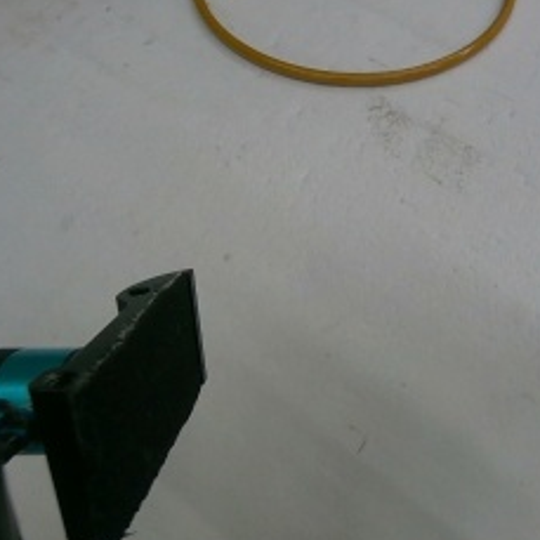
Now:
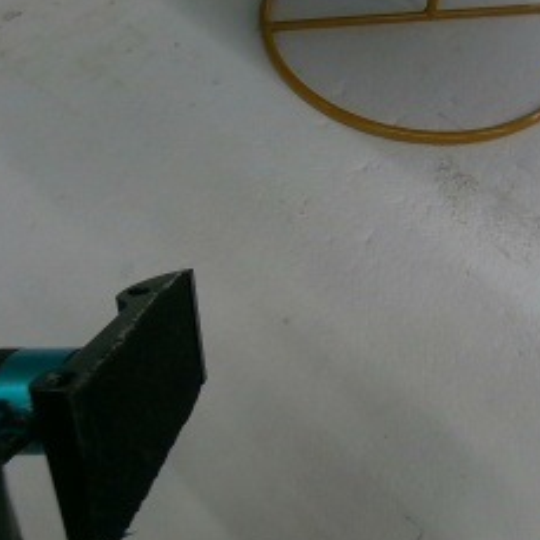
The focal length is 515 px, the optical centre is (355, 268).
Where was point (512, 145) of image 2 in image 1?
[442, 82]
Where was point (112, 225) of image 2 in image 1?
[50, 182]
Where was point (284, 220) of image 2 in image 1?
[221, 165]
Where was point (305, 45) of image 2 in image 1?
[237, 3]
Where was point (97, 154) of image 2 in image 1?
[32, 117]
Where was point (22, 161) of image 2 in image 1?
out of view
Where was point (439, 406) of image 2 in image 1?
[378, 324]
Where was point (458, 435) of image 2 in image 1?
[397, 348]
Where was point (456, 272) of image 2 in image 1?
[390, 201]
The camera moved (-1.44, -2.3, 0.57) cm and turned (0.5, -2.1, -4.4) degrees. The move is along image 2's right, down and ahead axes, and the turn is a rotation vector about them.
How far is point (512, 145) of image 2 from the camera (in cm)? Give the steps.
Same point in image 1: (442, 82)
Lens distortion: small
With the camera's turn undone = (442, 82) rotated by (-0.5, 2.1, 4.4) degrees = (475, 94)
Parallax in y = 94 - 145 = -51 px
Pixels from centre = 94 - 268 = -174 px
Depth = (focal length * move down - pixels from centre * move ahead) / parallax = (515 * (-2.3) - (-174) * 0.57) / (-51) = (-1184.5 - (-99.18)) / (-51) = -1085.32 / (-51) = 21.3 cm
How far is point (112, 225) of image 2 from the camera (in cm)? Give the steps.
Same point in image 1: (50, 182)
Lens distortion: small
With the camera's turn undone = (50, 182) rotated by (-0.5, 2.1, 4.4) degrees = (82, 166)
Parallax in y = 166 - 225 = -59 px
Pixels from centre = 166 - 268 = -102 px
Depth = (focal length * move down - pixels from centre * move ahead) / parallax = (515 * (-2.3) - (-102) * 0.57) / (-59) = (-1184.5 - (-58.14)) / (-59) = -1126.36 / (-59) = 19.1 cm
